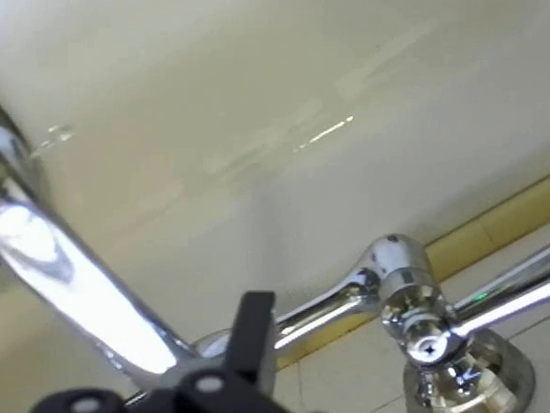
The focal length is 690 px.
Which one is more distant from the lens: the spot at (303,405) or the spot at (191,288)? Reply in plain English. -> The spot at (191,288) is the more distant one.
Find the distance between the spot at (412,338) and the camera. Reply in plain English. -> Looks like 26.6 centimetres.
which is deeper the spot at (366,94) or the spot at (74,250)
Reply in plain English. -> The spot at (366,94) is farther.
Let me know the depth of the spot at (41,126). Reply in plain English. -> About 60.0 centimetres from the camera.
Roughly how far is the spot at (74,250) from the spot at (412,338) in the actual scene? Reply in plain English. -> It comes to 13.1 centimetres.
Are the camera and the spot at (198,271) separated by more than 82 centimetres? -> no
